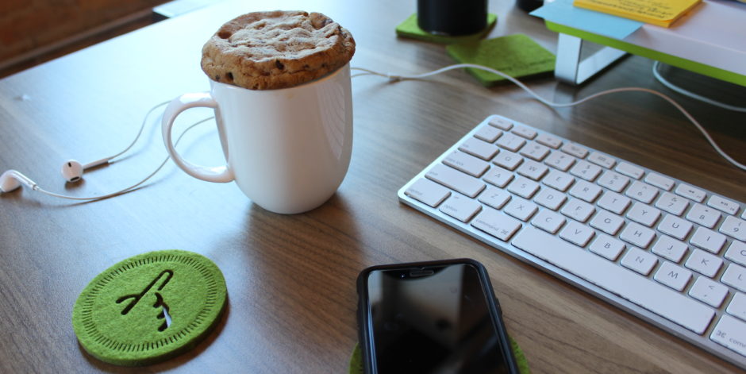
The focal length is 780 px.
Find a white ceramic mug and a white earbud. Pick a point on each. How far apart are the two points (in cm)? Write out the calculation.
White ceramic mug: pixel (277, 140), depth ≈ 41.3 cm
White earbud: pixel (78, 168), depth ≈ 49.9 cm
Offset across the image ≈ 13.9 cm
Depth offset = 49.9 - 41.3 = 8.6 cm
Total distance = √(offset across the image² + depth offset²) = √(13.9² + 8.6²) = 16.3 cm
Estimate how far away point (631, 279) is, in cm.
39.9
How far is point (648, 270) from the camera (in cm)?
40.1
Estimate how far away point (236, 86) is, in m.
0.399
